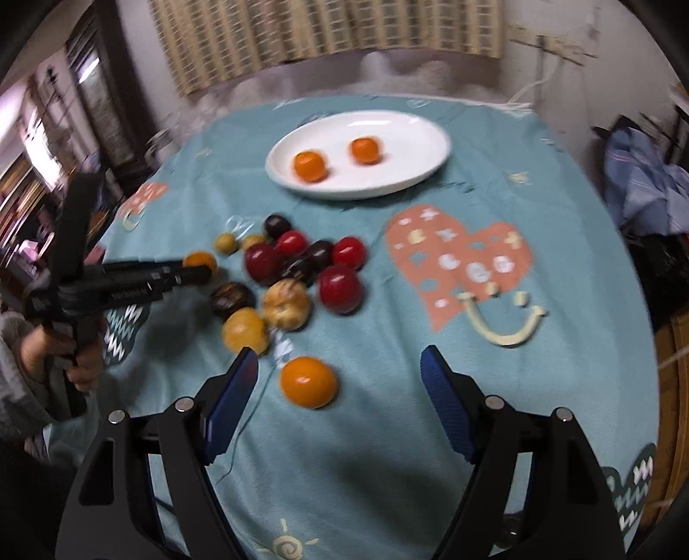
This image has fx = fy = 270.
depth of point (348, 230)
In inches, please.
Point (348, 230) appears at a camera distance of 10.7 in.

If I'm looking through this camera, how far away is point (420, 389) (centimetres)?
Measured from the camera, point (420, 389) is 16.9 cm away.

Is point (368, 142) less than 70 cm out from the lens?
yes

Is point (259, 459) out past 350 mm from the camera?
no

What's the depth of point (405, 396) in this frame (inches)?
Point (405, 396) sits 6.6 in from the camera.

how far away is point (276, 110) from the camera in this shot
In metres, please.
The camera sees point (276, 110) at a depth of 0.567 m.

